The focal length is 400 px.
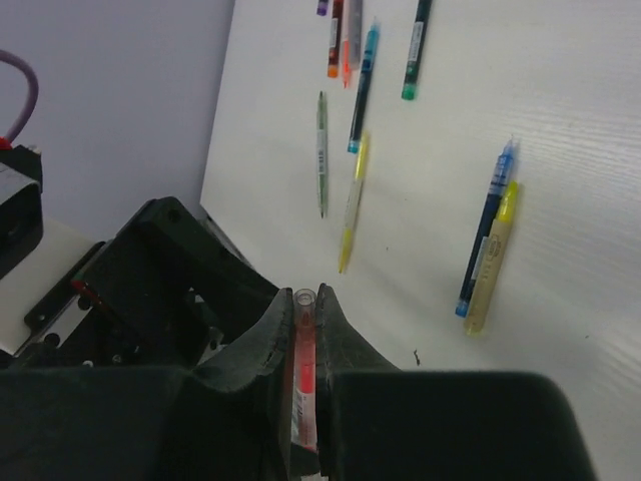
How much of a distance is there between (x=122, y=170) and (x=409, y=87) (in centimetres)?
55.5

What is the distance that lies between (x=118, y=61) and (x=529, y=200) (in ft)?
2.104

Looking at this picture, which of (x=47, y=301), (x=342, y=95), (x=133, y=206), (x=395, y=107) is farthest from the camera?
(x=133, y=206)

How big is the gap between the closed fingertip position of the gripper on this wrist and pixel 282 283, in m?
0.344

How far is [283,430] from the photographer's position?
2.69 inches

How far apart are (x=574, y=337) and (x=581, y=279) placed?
0.033 m

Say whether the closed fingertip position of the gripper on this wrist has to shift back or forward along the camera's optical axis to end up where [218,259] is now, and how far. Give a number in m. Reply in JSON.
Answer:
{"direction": "forward", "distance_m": 0.061}

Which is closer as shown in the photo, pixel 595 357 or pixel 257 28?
pixel 595 357

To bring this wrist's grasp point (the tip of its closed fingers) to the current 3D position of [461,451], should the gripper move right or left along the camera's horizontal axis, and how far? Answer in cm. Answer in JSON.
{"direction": "right", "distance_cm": 1.6}

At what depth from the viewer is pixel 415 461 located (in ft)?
0.101

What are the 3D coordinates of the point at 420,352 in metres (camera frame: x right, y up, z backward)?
(0.077, -0.085, -0.309)

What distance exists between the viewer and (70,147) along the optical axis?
631 mm

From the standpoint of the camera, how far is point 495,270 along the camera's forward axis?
0.833 feet

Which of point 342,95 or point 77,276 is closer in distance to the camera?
point 77,276

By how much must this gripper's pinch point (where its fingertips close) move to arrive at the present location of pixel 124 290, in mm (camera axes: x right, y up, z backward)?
(-90, -3, -40)

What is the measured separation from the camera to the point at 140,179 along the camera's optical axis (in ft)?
2.315

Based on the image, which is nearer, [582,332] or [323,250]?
[582,332]

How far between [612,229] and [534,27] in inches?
5.22

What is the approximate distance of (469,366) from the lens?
272 millimetres

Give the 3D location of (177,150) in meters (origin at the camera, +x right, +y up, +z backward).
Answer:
(-0.263, 0.168, -0.718)

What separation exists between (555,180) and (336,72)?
0.256 m

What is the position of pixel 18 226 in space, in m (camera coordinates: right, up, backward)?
(-0.121, 0.006, -0.156)

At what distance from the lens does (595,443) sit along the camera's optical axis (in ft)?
0.683

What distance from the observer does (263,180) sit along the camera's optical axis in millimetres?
537

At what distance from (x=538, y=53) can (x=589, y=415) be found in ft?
0.689

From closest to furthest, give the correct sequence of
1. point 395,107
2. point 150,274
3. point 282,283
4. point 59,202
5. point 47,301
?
1. point 47,301
2. point 150,274
3. point 395,107
4. point 282,283
5. point 59,202

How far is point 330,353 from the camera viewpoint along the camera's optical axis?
0.084m
